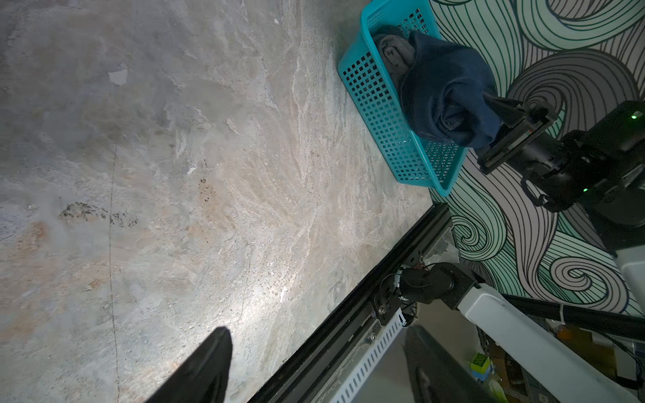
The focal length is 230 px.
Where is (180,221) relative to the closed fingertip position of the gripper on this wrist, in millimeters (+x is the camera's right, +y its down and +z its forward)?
(-163, -30, 169)

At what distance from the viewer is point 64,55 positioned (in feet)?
0.716

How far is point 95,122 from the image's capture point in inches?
8.96

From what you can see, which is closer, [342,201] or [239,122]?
[239,122]

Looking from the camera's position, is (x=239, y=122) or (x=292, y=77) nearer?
(x=239, y=122)

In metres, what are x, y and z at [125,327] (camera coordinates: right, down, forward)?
(-0.197, 0.119, 0.229)

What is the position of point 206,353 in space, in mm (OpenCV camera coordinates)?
(-37, 46, 74)

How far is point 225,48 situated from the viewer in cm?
31.2

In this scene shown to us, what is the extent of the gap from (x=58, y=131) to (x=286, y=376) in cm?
38.2

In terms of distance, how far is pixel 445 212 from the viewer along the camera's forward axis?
0.655 m

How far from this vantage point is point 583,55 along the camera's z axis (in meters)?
0.410

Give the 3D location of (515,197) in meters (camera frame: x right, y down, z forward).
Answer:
(0.482, -0.012, 0.553)

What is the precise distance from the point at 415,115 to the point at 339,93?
150 millimetres

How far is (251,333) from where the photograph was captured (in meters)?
0.304

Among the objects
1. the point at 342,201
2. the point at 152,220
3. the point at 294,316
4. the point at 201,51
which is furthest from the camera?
the point at 342,201

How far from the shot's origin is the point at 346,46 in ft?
1.500

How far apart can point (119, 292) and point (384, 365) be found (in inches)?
17.94

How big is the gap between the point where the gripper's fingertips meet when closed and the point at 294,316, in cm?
27.6

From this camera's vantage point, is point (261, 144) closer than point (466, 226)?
Yes

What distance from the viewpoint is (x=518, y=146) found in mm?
314

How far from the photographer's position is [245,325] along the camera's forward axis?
300 mm

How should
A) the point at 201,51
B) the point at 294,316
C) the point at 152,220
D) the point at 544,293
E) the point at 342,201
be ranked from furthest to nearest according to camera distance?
the point at 544,293, the point at 342,201, the point at 294,316, the point at 201,51, the point at 152,220

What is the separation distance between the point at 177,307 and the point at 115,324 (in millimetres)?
53

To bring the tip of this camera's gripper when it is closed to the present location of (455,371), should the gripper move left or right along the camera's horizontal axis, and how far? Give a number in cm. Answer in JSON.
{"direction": "right", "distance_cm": 4.1}

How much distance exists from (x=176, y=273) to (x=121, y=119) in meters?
0.168

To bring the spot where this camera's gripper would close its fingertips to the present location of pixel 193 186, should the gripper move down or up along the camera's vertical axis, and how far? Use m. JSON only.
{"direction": "up", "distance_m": 0.069}

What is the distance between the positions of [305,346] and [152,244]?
0.265 m
